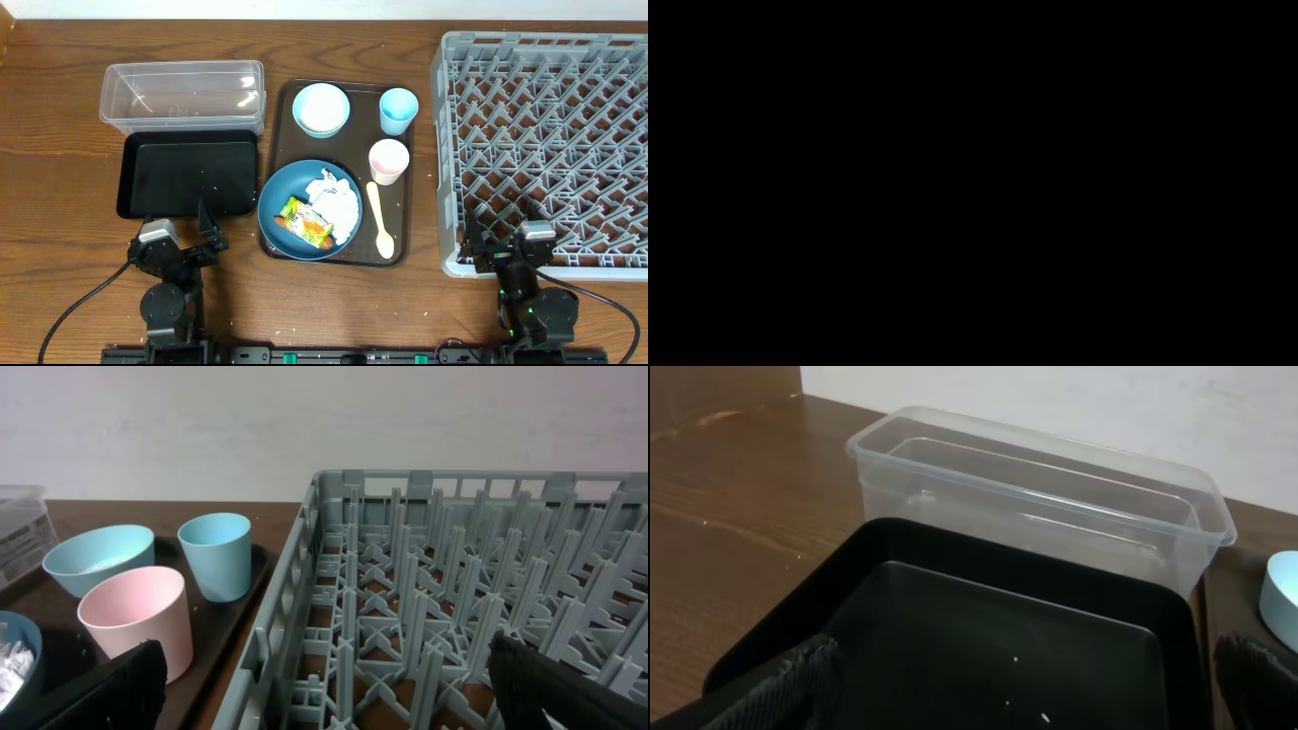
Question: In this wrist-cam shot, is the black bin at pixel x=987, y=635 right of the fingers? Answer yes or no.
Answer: no

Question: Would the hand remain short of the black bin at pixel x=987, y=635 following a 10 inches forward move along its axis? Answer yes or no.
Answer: no

